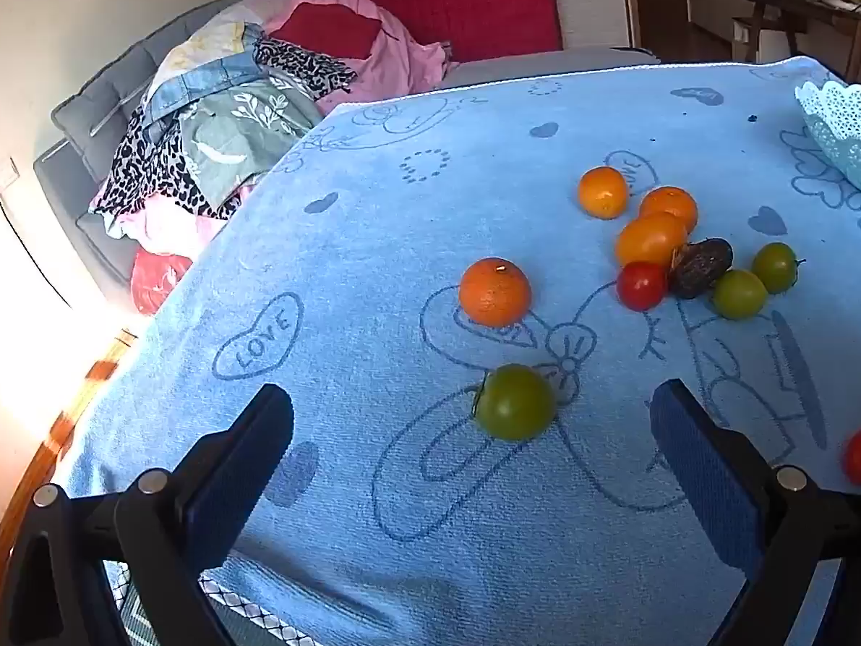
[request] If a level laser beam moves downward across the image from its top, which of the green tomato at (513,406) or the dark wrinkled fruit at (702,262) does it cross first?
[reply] the dark wrinkled fruit
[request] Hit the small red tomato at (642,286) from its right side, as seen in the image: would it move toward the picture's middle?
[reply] yes
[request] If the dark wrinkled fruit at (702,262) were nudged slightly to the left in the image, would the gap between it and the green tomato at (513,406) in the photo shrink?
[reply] yes
